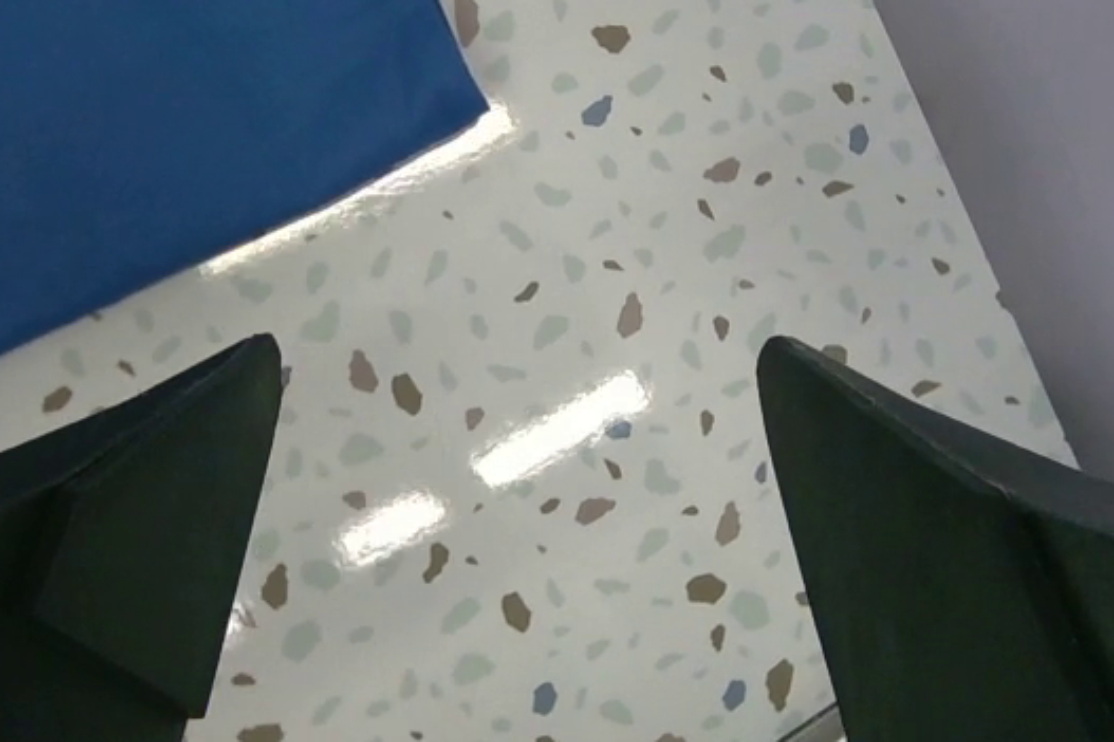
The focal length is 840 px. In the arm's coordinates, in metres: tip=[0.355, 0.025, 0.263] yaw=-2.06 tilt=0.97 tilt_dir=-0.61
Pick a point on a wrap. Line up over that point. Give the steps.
Wrap: at (87, 13)
Where the gripper would land: (428, 337)
Offset right in the picture ≈ -0.152 m
Offset up in the picture ≈ 0.141 m
Picture right, in the arm's axes = (cos(yaw), sin(yaw)) = (cos(-2.06), sin(-2.06)) = (-0.470, -0.883)
Picture up, in the arm's axes = (-sin(yaw), cos(yaw)) = (0.883, -0.470)
Move = offset right × picture right + offset up × picture up = -0.152 × (-0.470, -0.883) + 0.141 × (0.883, -0.470) = (0.196, 0.068) m
Target = tip + move = (0.355, 0.025) + (0.196, 0.068) = (0.551, 0.093) m
Length of the move = √(0.196² + 0.068²) = 0.207 m
Lined up to begin with (within 0.02 m)? 0.207 ≥ 0.02, so no
